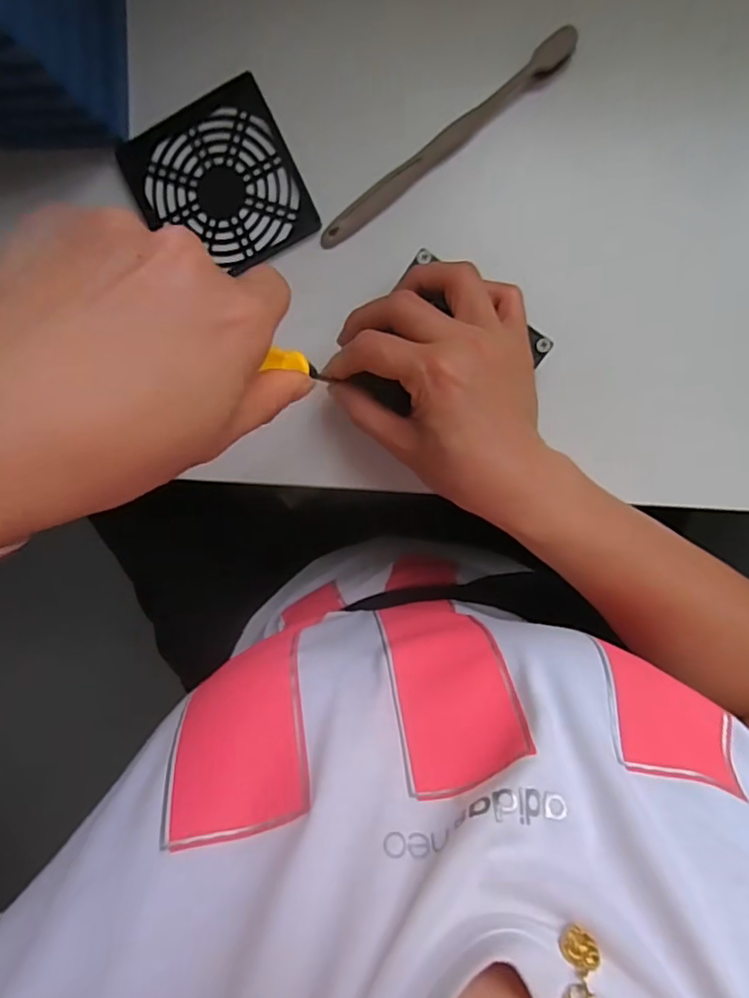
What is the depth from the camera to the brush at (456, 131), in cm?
33.3
